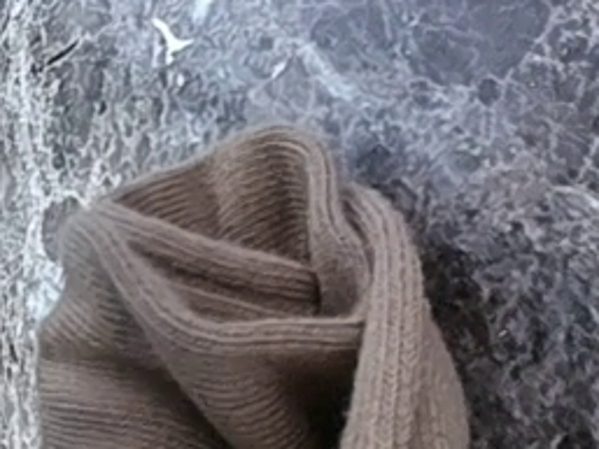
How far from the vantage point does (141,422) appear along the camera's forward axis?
3.47 inches

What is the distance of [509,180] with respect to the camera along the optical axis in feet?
0.313

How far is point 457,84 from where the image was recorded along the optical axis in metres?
0.104

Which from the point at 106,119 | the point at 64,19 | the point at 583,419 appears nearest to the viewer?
the point at 583,419

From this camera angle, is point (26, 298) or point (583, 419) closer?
point (583, 419)

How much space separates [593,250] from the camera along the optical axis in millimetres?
85

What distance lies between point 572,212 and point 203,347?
4.4 cm

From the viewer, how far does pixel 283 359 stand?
0.286ft

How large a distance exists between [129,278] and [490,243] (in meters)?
0.043

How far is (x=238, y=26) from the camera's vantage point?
14.1cm

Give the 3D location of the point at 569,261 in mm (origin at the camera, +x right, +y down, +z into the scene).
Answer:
(31, 4, 87)

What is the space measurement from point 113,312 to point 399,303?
0.034 m

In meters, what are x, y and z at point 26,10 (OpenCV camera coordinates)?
(-0.079, -0.063, 0.218)

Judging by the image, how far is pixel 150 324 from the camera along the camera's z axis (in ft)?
0.293

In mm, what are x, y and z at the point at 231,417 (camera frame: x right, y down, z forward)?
(-7, 22, 88)

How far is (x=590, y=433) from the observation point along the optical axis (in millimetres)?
81

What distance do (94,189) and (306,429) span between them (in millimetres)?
94

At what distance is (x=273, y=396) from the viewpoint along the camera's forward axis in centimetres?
8.8

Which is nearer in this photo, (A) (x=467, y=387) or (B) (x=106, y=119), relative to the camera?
(A) (x=467, y=387)

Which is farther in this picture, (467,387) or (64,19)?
(64,19)

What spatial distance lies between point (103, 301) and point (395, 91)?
49mm

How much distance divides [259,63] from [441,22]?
3.8 cm

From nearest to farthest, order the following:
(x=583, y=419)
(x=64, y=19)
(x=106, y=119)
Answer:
(x=583, y=419)
(x=106, y=119)
(x=64, y=19)
